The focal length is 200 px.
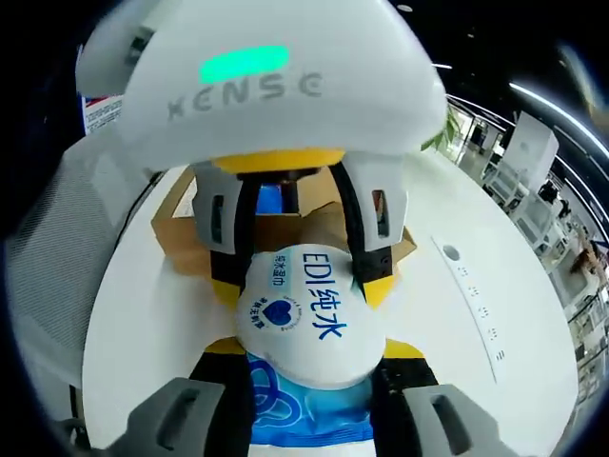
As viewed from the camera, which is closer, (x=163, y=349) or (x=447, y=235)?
(x=163, y=349)

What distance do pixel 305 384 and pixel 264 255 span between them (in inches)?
3.34

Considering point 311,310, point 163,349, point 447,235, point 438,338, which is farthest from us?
point 447,235

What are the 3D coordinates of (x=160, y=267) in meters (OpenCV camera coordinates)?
(-0.206, 0.030, 0.211)

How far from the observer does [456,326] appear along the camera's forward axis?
211 mm

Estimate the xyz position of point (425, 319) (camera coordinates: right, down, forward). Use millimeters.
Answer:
(143, 96, 216)

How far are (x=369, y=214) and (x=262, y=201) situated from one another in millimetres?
183

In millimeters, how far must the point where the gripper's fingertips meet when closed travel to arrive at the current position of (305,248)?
56

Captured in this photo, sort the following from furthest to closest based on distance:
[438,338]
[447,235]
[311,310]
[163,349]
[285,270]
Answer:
1. [447,235]
2. [438,338]
3. [163,349]
4. [285,270]
5. [311,310]

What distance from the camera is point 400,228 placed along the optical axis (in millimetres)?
97

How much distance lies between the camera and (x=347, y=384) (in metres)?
0.065

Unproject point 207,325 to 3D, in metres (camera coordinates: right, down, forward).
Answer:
(-0.112, 0.085, 0.178)

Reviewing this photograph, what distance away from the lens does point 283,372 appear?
0.069m

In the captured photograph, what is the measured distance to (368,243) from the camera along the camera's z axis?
0.326 ft

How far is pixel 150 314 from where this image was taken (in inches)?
6.52

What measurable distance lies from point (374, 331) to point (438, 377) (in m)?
0.182

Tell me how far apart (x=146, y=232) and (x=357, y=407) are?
14.03 inches

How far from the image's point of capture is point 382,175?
82 mm

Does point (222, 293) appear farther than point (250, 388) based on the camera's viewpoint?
Yes

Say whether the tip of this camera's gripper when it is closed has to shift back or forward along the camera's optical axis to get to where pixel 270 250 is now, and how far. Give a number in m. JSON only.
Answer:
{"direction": "forward", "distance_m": 0.075}

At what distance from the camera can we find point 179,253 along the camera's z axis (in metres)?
0.184

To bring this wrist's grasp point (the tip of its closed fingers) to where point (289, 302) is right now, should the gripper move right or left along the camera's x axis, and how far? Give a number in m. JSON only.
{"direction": "left", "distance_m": 0.023}

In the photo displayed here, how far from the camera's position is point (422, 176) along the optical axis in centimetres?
54.6

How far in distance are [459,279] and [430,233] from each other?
0.108 meters

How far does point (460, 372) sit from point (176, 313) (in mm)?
347

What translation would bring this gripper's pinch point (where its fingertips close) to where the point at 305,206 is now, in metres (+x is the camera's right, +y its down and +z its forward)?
(-0.019, -0.093, 0.065)

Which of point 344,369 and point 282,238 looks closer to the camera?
point 344,369
